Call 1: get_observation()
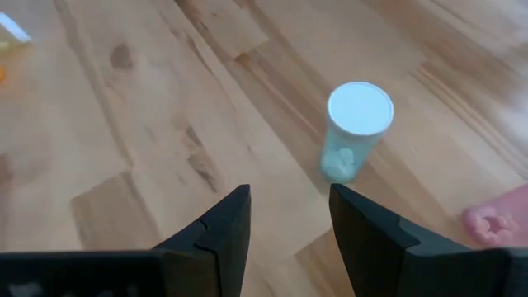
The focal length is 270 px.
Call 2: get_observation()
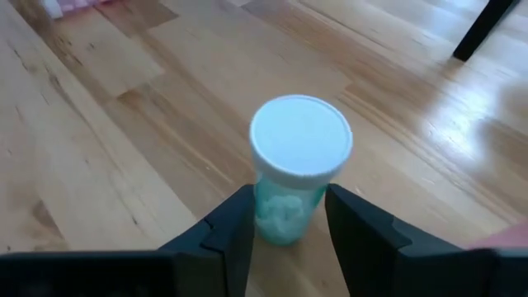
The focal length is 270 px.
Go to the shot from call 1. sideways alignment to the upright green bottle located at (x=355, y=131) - 2.3 cm to the right
